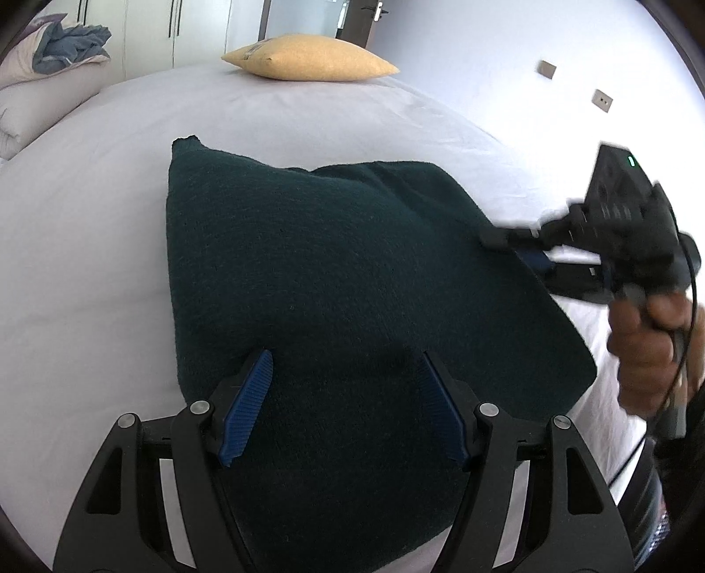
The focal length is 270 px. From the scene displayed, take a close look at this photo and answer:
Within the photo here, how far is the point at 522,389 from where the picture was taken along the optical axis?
0.484ft

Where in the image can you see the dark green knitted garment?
(335, 273)

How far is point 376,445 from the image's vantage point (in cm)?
11.7

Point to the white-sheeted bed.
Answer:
[88,247]

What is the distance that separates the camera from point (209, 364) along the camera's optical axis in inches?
4.81

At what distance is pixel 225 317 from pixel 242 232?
0.162 ft

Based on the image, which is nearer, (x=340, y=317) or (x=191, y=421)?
(x=191, y=421)

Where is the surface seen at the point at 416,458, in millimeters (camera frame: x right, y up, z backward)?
(34, -84, -115)

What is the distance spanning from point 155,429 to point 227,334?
6.6 cm

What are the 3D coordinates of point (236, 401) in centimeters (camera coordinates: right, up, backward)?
(-4.0, -4.1, -8.8)

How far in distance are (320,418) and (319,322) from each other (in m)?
0.048

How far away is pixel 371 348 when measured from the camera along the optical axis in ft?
0.457

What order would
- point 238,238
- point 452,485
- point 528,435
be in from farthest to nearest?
1. point 238,238
2. point 452,485
3. point 528,435

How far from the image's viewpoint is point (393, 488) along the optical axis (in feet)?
0.350

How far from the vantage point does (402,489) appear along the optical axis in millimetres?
107

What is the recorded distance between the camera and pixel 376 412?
126mm

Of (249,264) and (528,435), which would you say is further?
(249,264)

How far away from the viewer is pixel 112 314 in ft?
0.386

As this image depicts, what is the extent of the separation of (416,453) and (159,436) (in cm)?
11.4

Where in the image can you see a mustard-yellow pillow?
(309, 57)
